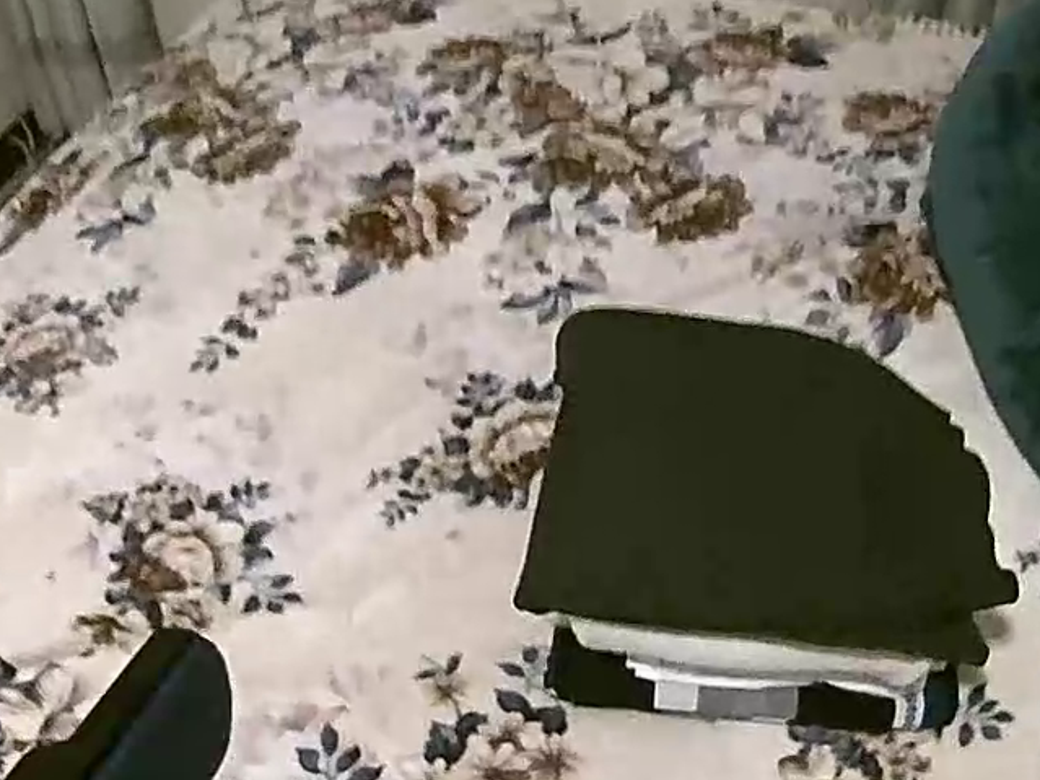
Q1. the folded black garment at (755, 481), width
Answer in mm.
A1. 310

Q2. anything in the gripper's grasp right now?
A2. No, nothing visible

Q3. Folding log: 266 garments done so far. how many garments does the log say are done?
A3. 266 garments

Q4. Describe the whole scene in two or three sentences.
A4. A pale cover with a brown and blue-grey floral print fills most of the view. A neat pile of fabric, dark on top with white and black layers below, sits on it toward the lower right. Dark rounded shapes come in at the lower left and right edges, and a bit of pale draped fabric shows at the top left.

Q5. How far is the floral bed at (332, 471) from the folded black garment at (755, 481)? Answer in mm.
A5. 392

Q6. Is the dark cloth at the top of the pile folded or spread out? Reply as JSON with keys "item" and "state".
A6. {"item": "dark cloth", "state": "folded"}

